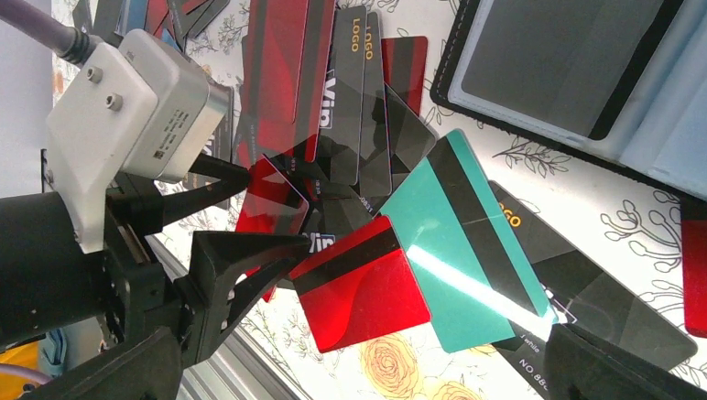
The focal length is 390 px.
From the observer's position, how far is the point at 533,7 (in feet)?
0.432

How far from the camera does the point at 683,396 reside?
0.189ft

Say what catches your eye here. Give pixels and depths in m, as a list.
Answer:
- red card (361, 282): 0.204 m
- teal card (466, 244): 0.164 m

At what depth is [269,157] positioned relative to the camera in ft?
0.794

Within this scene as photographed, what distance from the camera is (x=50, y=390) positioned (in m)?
0.063

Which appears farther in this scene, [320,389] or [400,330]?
[320,389]

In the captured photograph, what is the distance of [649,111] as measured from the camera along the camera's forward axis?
114mm

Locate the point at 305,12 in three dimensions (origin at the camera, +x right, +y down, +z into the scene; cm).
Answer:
(-2.6, -10.0, 21.1)

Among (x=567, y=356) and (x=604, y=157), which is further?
(x=604, y=157)

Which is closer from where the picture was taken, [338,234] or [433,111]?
[433,111]

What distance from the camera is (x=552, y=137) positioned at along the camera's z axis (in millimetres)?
132

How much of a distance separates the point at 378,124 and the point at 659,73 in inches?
4.22

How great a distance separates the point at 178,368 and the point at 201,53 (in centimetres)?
25.2

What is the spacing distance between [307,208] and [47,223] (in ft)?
0.388

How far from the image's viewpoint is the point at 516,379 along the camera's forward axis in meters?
0.155

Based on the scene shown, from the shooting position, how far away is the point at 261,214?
0.255m

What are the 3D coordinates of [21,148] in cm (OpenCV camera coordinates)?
(-48.8, -7.5, 57.8)

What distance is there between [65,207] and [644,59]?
0.689ft
